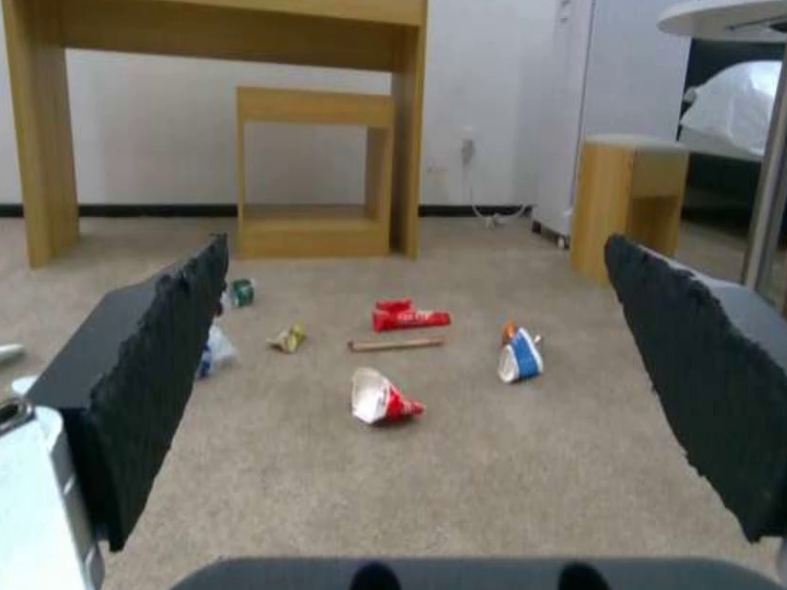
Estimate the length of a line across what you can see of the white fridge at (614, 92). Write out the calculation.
Physical size ≈ 59.6 cm
Opposite edges: (551, 82), (680, 103)
Size in the image = sqrt((680 - 551)^2 + (103 - 82)^2) = 131 px
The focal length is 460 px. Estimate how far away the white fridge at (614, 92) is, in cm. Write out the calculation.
Depth = focal length * physical size / size in the image = 460 * 59.6 / 131 = 209.3 cm
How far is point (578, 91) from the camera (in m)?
2.029
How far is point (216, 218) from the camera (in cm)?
221.0
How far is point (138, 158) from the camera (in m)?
2.140
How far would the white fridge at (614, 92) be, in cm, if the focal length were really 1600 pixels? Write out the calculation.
Depth = focal length * physical size / size in the image = 1600 * 59.6 / 131 = 727.9 cm
